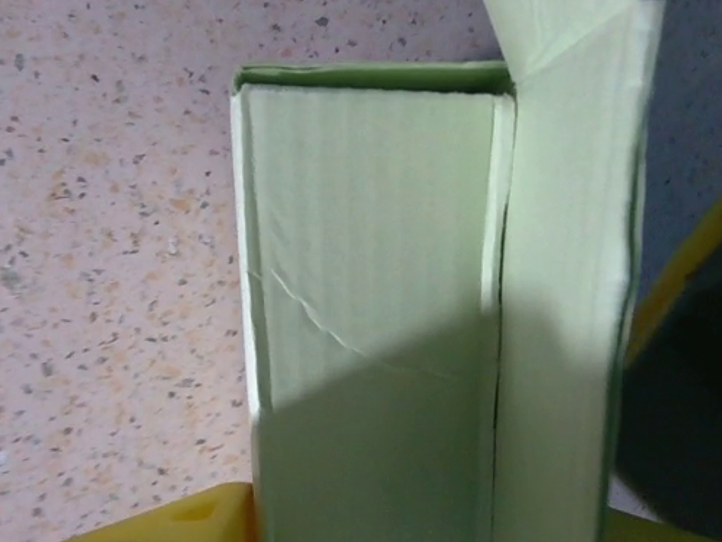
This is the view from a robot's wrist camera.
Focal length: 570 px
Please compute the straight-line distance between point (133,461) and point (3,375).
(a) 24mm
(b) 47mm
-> b
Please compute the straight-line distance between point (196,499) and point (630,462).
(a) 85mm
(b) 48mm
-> a
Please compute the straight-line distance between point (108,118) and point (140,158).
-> 14mm
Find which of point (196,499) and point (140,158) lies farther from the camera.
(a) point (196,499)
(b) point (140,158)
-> b
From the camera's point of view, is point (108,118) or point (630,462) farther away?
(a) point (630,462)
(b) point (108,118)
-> b
